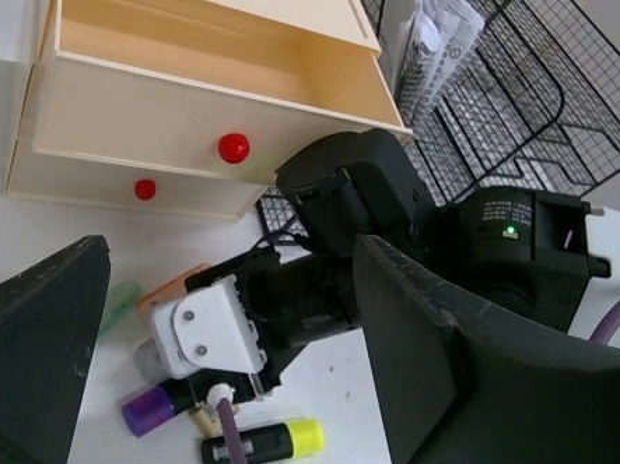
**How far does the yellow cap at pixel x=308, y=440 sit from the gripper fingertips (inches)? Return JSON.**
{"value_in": 13.9}

